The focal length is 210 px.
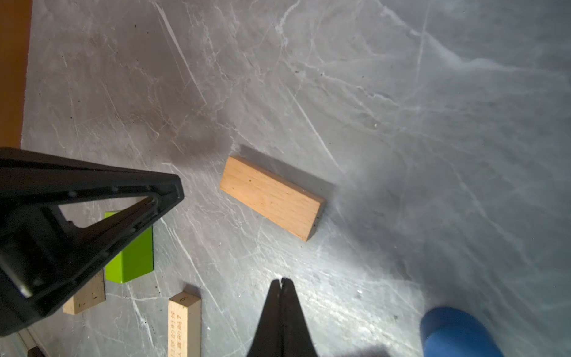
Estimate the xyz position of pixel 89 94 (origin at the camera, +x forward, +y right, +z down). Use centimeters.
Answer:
(27.3, -26.8, -10.8)

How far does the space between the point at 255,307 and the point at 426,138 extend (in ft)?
0.51

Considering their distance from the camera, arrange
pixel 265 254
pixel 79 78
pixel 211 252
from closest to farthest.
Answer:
pixel 265 254 < pixel 211 252 < pixel 79 78

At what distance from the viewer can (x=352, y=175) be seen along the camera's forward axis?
127mm

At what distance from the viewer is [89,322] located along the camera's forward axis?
27.3 centimetres

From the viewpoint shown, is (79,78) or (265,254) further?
(79,78)

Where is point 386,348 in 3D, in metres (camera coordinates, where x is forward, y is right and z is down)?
(0.120, 0.057, 0.090)

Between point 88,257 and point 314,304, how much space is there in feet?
0.43

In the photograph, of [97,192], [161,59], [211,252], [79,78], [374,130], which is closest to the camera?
[97,192]

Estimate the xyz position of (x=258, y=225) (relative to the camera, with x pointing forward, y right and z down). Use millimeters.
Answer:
(156, -21, 33)

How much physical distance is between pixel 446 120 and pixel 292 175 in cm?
9.0

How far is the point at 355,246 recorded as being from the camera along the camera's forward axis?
126 mm

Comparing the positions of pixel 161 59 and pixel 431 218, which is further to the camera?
pixel 161 59

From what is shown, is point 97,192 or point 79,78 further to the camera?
point 79,78

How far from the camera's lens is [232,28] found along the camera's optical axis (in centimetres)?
16.6

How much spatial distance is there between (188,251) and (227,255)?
0.152ft

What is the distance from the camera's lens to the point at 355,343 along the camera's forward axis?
12.7 centimetres

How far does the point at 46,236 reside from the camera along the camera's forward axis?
9.4 cm

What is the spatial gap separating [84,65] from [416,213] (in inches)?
16.75

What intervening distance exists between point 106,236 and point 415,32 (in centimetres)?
19.9

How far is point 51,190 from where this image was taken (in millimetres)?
85

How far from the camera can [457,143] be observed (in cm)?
10.5

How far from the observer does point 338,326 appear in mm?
131
